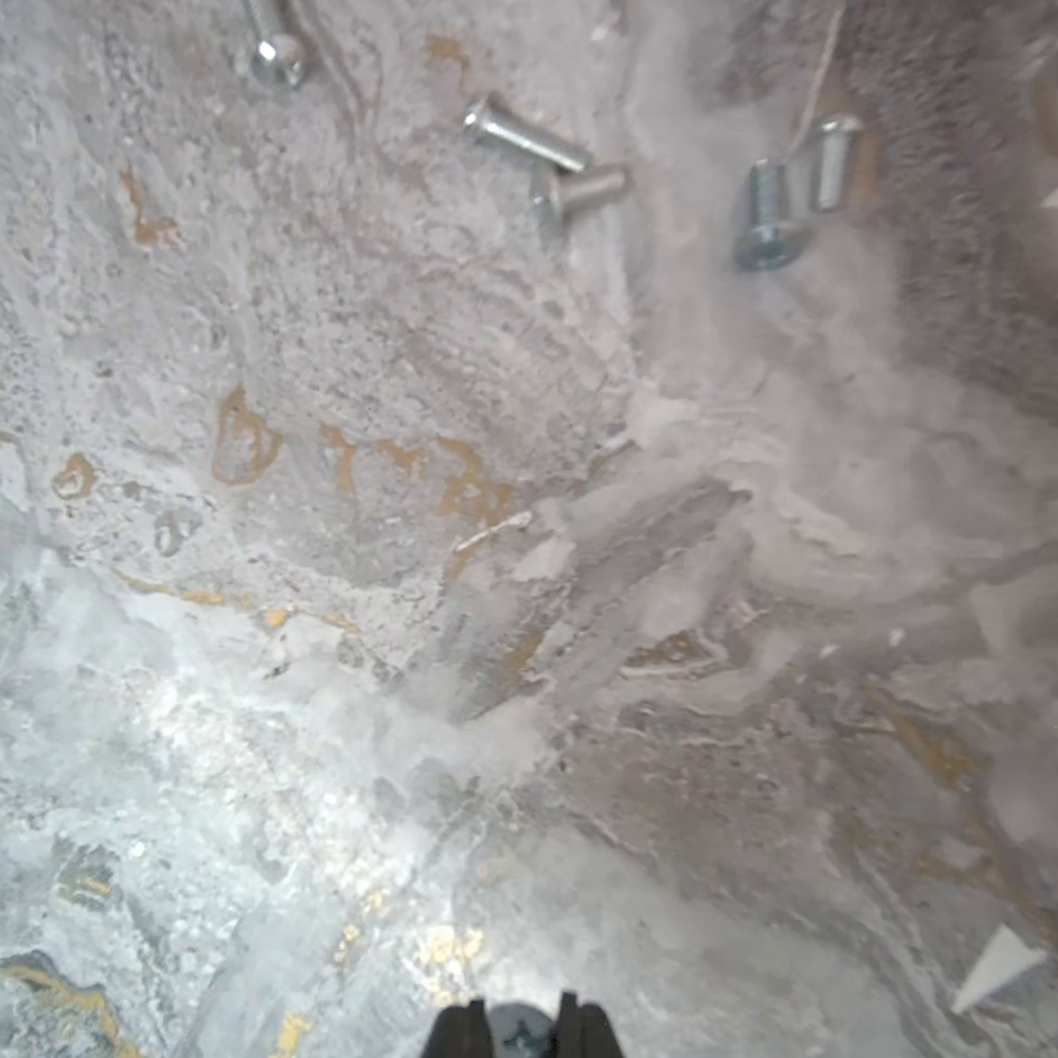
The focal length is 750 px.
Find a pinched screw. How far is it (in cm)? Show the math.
Position in the image: (596, 185)
Opposite edges: (531, 197), (613, 199)
Size in pixels = √((613 − 531)² + (199 − 197)²) = 82 px
True size ≈ 1.5 cm
Depth = focal length × true size ÷ size in pixels = 750 × 1.5 ÷ 82 = 13.7 cm
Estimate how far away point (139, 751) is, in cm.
14.7
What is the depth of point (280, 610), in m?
0.144
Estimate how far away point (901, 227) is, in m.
0.135
